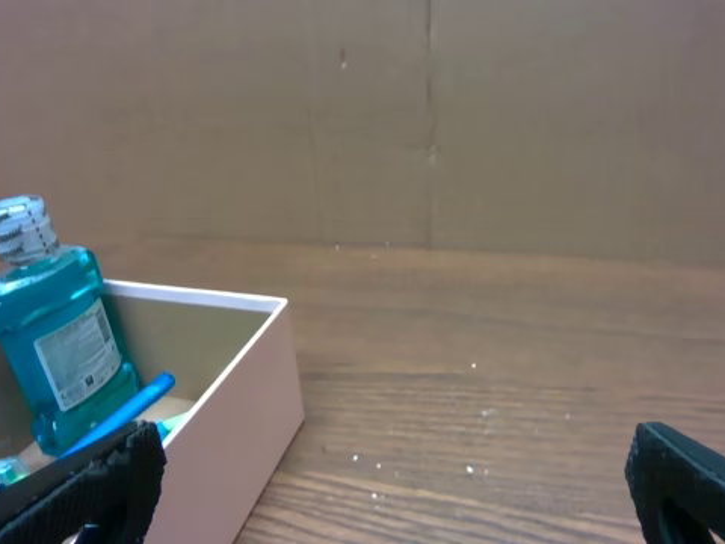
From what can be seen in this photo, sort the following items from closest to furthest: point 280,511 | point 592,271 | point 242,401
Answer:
point 242,401 < point 280,511 < point 592,271

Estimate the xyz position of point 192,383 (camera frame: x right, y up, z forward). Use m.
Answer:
(-0.130, -0.085, 0.384)

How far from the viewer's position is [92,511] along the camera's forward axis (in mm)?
78

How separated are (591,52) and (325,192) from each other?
341mm

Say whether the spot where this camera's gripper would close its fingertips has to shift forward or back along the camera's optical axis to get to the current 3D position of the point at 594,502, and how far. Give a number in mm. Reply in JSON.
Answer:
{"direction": "forward", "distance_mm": 190}

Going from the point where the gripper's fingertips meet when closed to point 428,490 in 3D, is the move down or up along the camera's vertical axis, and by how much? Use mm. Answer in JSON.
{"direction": "down", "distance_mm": 102}

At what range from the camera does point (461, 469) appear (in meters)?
0.316

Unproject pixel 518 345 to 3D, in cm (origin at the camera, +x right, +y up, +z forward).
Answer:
(14.0, -6.5, 43.1)

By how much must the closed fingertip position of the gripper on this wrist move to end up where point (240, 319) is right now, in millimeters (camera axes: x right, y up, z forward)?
(-86, 2, 242)

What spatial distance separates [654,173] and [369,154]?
12.75 inches

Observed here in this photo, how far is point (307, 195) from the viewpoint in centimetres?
64.6

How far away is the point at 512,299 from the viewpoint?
0.503 m

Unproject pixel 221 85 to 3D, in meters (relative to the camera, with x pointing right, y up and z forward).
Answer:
(-0.172, 0.229, 0.609)

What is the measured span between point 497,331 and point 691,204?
0.280m

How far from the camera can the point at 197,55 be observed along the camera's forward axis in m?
0.600

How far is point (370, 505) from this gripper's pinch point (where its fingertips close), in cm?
22.9

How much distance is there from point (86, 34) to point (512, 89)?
1.728 feet

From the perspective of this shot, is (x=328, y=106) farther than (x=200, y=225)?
No

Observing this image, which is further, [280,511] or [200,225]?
[200,225]

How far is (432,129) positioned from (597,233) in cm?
23.0

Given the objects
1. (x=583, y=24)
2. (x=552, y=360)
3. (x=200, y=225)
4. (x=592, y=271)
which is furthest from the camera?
(x=200, y=225)

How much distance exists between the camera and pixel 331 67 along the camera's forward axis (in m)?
0.564

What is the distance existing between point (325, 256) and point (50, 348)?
1.184 ft

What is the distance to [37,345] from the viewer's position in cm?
30.5

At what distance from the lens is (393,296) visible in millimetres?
524

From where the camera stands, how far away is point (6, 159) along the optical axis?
0.752 meters
